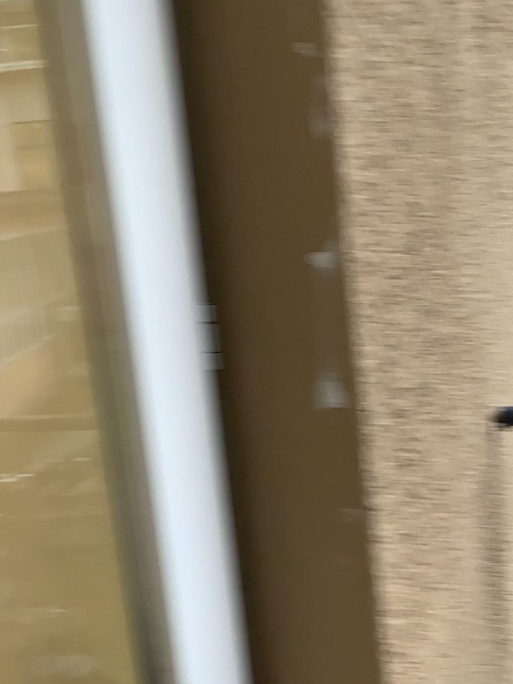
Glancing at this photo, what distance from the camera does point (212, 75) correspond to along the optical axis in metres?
0.93

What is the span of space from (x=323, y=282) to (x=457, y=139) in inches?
24.0

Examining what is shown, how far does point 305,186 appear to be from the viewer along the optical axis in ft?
3.03

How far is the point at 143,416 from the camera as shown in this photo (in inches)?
33.9

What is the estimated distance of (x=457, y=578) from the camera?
55.0 inches

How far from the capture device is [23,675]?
128 centimetres

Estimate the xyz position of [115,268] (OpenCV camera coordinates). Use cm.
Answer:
(-12, -6, 83)

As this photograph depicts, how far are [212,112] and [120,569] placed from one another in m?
0.43

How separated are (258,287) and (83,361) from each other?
187mm

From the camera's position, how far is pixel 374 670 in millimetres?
989

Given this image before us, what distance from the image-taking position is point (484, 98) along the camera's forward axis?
175 centimetres

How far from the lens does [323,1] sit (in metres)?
0.89

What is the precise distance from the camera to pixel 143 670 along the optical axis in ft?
2.92

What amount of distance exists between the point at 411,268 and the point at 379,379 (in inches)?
5.4

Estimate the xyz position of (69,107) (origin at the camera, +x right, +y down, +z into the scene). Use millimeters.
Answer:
(-153, -192, 818)

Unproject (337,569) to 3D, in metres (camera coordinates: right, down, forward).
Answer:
(0.08, 0.23, 0.99)
